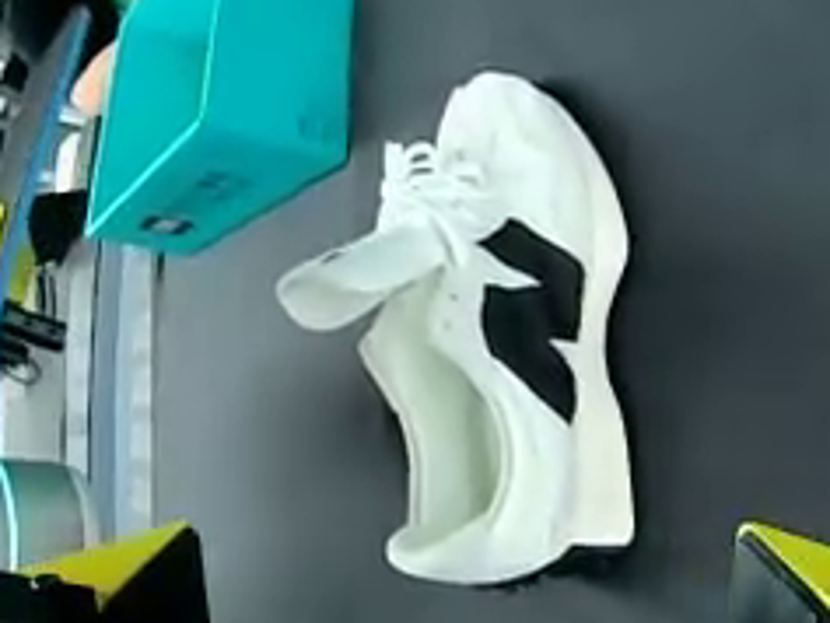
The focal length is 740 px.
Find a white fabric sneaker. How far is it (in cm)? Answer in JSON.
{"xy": [492, 267], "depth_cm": 36.3}
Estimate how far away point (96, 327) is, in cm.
126.5
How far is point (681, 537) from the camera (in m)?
0.34
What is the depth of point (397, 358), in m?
0.37
